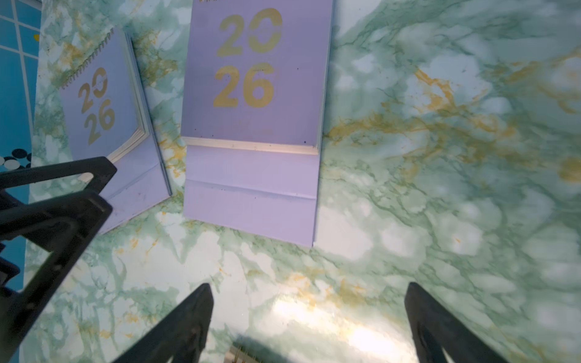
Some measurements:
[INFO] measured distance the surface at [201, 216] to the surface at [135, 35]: 242 millimeters
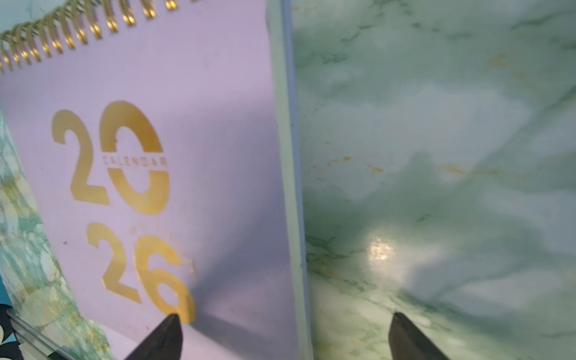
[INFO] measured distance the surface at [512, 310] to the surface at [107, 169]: 159 millimeters
